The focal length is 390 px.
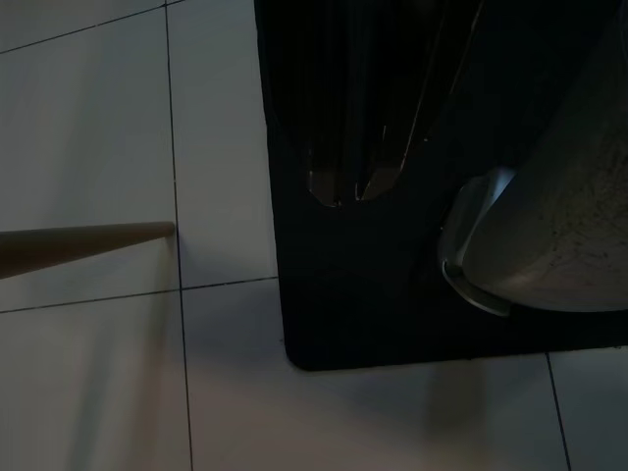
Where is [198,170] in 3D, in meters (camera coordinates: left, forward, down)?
(0.195, 0.657, -0.121)

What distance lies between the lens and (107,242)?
46.9 cm

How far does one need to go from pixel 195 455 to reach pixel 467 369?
1.417ft

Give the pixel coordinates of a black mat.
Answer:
(411, 325)

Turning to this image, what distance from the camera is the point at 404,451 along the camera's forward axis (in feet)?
1.77

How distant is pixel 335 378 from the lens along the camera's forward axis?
1.874 feet

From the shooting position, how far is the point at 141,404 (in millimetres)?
627

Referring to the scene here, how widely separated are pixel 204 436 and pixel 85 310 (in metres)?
0.30

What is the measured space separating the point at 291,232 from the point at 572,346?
0.42 m

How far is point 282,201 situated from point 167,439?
41.9 centimetres

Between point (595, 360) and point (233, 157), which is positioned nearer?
point (595, 360)

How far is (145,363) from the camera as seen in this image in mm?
634

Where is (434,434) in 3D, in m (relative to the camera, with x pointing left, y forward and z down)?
(-0.167, 0.537, 0.269)

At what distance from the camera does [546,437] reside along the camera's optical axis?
514 mm

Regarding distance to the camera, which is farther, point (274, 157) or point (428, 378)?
point (274, 157)

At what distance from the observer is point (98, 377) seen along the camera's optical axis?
0.65 meters

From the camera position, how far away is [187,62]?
0.69m
